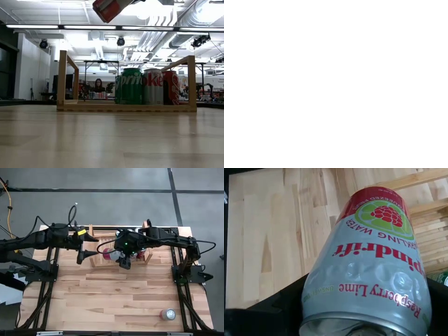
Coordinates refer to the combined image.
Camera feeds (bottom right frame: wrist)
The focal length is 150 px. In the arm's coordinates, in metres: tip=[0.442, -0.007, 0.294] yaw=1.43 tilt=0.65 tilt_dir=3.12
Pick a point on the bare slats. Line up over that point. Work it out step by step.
Bare slats: pixel (442, 234)
Where the gripper would land: (366, 277)
Error right in the picture: about 0.214 m
Error up in the picture: about 0.152 m
Picture right, in the arm's axes = (cos(yaw), sin(yaw)) = (cos(1.43), sin(1.43)) = (0.140, 0.990)
Picture up, in the arm's axes = (-sin(yaw), cos(yaw)) = (-0.990, 0.140)
Move = error right * picture right + error up * picture up = 0.214 * (0.140, 0.990) + 0.152 * (-0.990, 0.140) = (-0.121, 0.233) m
Target = tip + move = (0.442, -0.007) + (-0.121, 0.233) = (0.321, 0.226) m
Distance to move = sqrt((-0.121)^2 + 0.233^2) = 0.263 m
Lined up already (within 0.02 m)? 0.263 >= 0.02, so no
